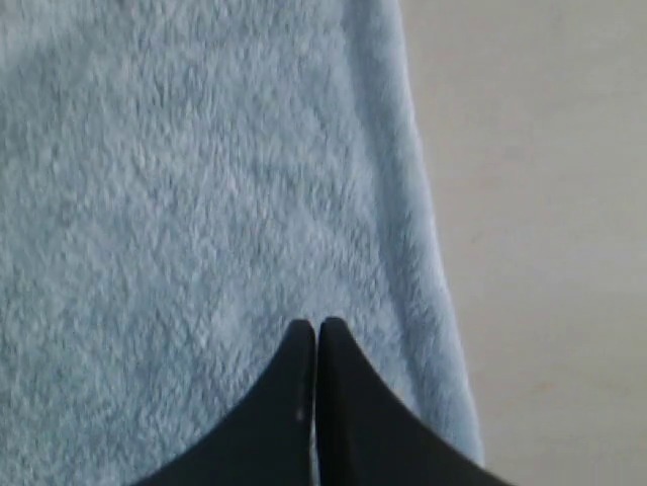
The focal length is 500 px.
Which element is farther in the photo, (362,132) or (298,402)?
(362,132)

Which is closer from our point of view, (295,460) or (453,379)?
(295,460)

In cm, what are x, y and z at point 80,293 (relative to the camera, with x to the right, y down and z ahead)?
(-8.1, 2.5, 16.9)

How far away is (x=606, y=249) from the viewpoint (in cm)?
19.7

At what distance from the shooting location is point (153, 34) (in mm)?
175

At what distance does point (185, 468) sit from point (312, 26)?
162mm

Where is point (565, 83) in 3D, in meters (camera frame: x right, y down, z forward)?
(0.097, -0.054, 0.199)

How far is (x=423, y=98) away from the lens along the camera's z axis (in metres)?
0.19

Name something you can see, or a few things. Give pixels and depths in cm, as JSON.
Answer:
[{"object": "towel", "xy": [203, 203], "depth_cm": 17.5}]

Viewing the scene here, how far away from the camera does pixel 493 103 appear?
0.639ft

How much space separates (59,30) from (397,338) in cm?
15.9

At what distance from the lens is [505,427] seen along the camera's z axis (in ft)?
0.62

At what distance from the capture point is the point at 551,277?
194 millimetres

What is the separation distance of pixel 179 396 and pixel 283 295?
0.05 metres

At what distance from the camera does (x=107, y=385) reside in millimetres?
169

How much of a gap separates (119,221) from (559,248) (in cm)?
16.3

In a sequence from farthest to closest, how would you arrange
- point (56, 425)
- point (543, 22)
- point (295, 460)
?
point (543, 22), point (56, 425), point (295, 460)

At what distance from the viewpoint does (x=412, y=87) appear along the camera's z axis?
0.19m
